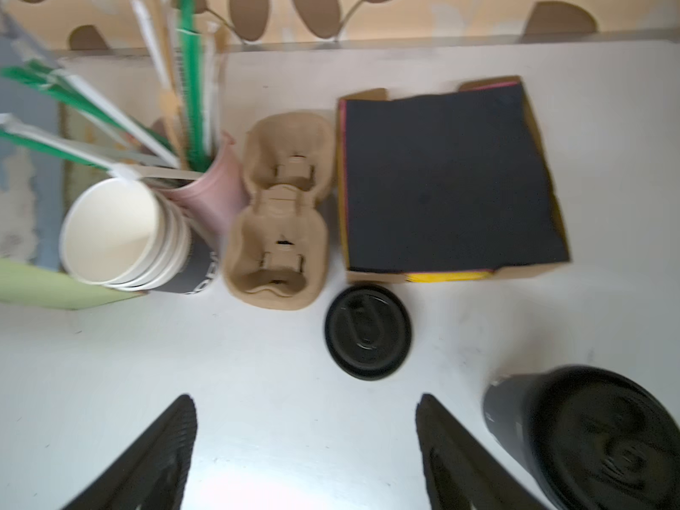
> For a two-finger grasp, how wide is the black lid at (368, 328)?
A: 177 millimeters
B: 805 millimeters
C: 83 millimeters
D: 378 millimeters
C: 83 millimeters
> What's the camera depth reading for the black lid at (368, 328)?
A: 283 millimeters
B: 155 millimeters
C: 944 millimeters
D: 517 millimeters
A: 283 millimeters
